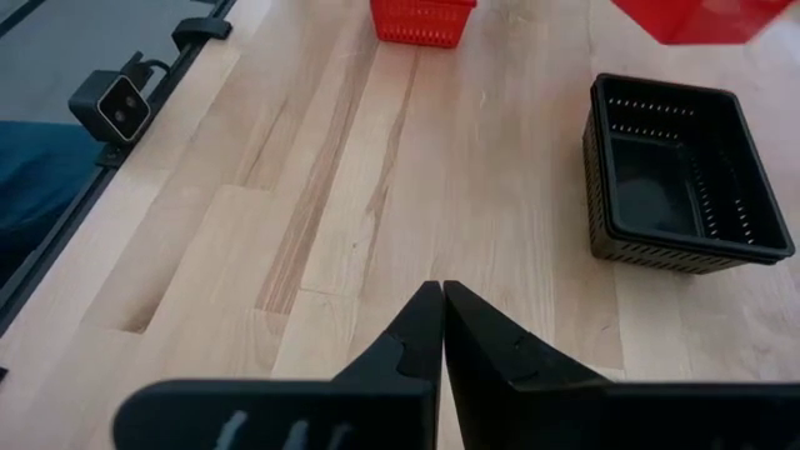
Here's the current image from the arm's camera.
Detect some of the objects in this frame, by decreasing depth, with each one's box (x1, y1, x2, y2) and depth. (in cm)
1. blue fabric: [0, 121, 102, 286]; 64.1 cm
2. black plastic basket: [584, 74, 794, 274]; 34.8 cm
3. black camera: [69, 70, 151, 146]; 31.9 cm

